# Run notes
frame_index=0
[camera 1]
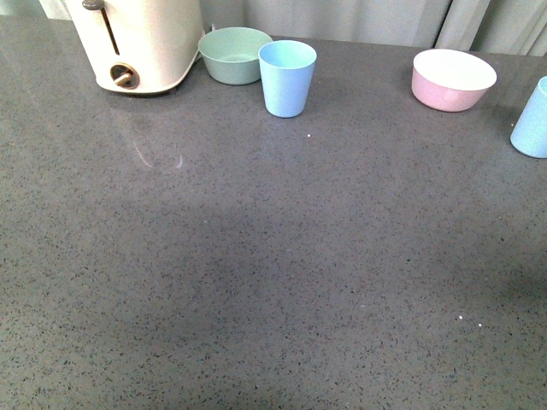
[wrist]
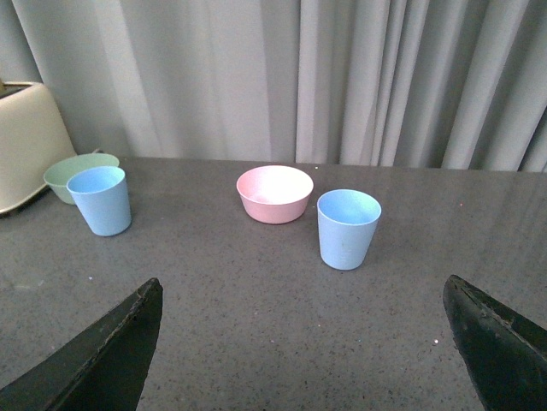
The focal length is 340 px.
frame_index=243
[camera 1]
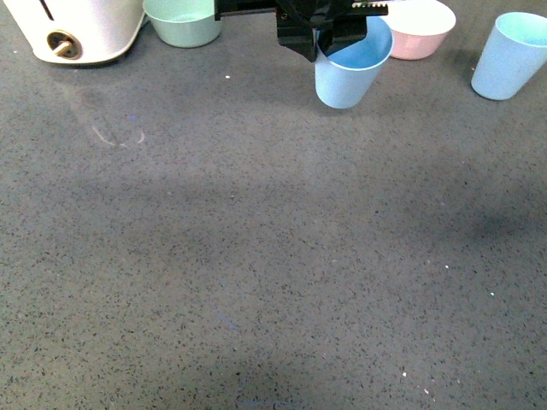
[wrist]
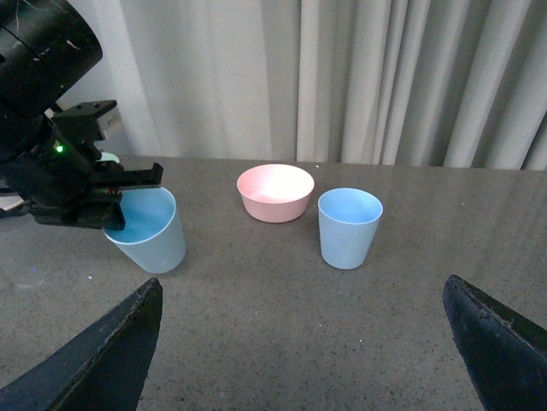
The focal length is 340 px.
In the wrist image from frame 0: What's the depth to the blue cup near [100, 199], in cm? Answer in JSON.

{"answer_cm": 46.2}

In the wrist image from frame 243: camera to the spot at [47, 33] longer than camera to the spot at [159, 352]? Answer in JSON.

{"answer": false}

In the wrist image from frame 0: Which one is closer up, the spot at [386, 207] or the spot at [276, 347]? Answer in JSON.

{"answer": "spot at [276, 347]"}

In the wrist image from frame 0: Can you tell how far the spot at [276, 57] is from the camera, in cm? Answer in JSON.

{"answer_cm": 58.4}

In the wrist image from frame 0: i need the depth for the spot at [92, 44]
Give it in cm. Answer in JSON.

{"answer_cm": 63.2}

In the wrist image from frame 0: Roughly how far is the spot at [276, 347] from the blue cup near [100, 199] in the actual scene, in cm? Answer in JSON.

{"answer_cm": 30.7}

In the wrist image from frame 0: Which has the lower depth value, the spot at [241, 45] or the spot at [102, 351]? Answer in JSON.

{"answer": "spot at [102, 351]"}

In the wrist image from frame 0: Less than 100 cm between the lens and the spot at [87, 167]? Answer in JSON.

{"answer": true}

